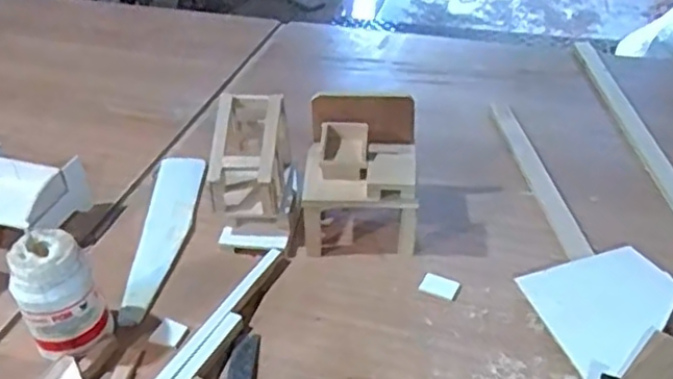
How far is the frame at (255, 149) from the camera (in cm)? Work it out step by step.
Edge pixels: (250, 94), (250, 219)
Physical size ~ 15.5 cm
Size in pixels = 219 - 94 = 125 px
Focal length ~ 670 px
Depth = focal length * physical size / size in pixels = 670 * 15.5 / 125 = 83.1 cm
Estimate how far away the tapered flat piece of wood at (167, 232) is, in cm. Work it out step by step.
Edge pixels: (186, 158), (139, 323)
Physical size ~ 22.2 cm
Size in pixels = sqrt((186 - 139)**2 + (323 - 158)**2) = 172 px
Depth = focal length * physical size / size in pixels = 670 * 22.2 / 172 = 86.5 cm
